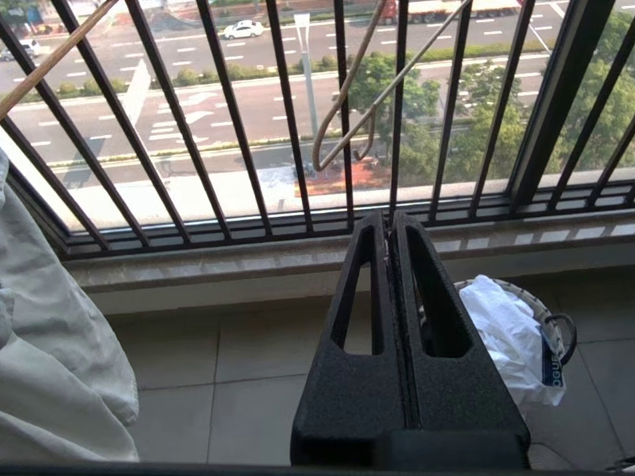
Distance between pixel <631, 270> and the garment seen at <509, 340> please
Round it. Use a full sentence.
Answer:
The straight-line distance between pixel <631, 270> and the garment seen at <509, 340> is 85cm.
I'm checking: the garment seen at <509, 340> further than 200cm from the camera? Return a boolean.
Answer:
false
How far is pixel <154, 308> from where the picture was taken? Round it. Use a full sentence.
Answer:
Pixel <154, 308> is at a depth of 152cm.
In this picture, how far from the camera is pixel <631, 270>? Round it. Use a full sentence.
Answer:
The distance from the camera to pixel <631, 270> is 147cm.
Let me know the depth of pixel <379, 177>. Round it. Use a full sentence.
Answer:
In camera coordinates, pixel <379, 177> has a depth of 124cm.
Is pixel <430, 199> in front of pixel <136, 81>, as seen from the camera? Return a boolean.
Answer:
false
Tell me how far into the scene pixel <314, 111> sits, measured from the camera. Round it. Use a full sentence.
Answer:
Looking through the camera, pixel <314, 111> is about 104cm away.
